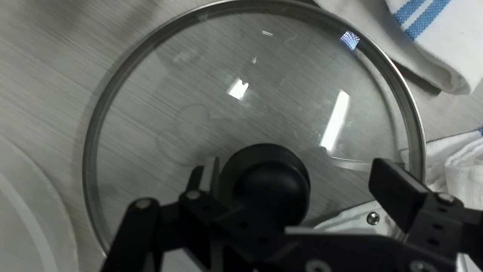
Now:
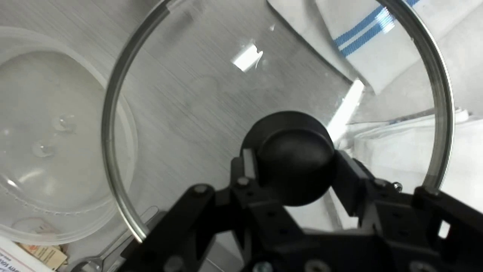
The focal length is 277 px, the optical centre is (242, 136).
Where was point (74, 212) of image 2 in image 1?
out of view
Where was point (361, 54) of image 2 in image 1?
[437, 30]
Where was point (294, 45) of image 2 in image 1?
[323, 33]
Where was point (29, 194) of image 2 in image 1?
out of view
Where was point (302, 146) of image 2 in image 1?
moved
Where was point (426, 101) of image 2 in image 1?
out of view
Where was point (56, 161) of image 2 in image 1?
out of view
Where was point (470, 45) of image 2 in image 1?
out of view
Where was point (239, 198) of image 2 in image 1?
on the gripper
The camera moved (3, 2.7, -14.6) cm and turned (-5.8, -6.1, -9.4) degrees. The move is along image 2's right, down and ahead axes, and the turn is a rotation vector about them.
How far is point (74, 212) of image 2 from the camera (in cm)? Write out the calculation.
Same point in image 1: out of view, so can't triangulate
Depth by eye ≈ 40.2 cm
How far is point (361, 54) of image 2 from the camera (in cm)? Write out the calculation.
Same point in image 1: (437, 30)
Lens distortion: small
Corrected for the turn = (437, 30) rotated by (5.8, 6.1, 9.4) degrees = (514, 26)
Disparity in x = 514 − 361 = 153 px
Pixels from centre = 514 − 242 = 272 px
Depth = (focal length × move right − pixels from centre × move ahead) / disparity = (277 × 3 − 272 × (-14.6)) / 153 = (831 − (-3971.2)) / 153 = 4802.2 / 153 = 31.4 cm
